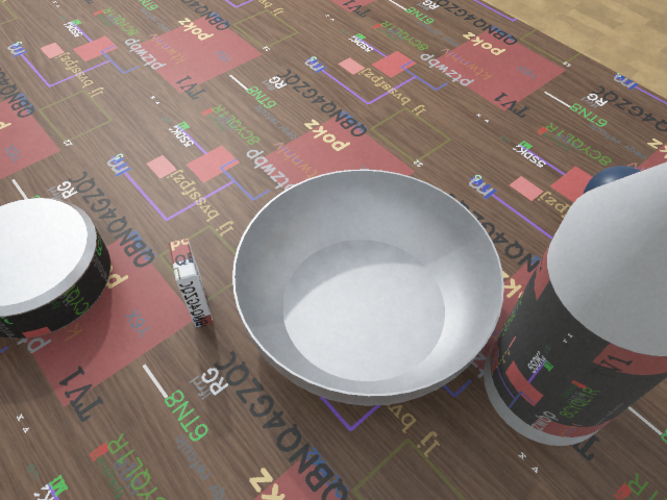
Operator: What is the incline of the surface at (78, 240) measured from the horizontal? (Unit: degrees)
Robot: 0
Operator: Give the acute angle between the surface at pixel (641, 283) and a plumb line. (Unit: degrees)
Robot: 30
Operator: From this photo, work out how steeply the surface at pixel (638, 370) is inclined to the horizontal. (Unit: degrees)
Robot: 90
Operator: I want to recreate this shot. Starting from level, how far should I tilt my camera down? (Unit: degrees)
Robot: 54
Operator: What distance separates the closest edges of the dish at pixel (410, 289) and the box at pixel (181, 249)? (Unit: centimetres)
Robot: 1.8
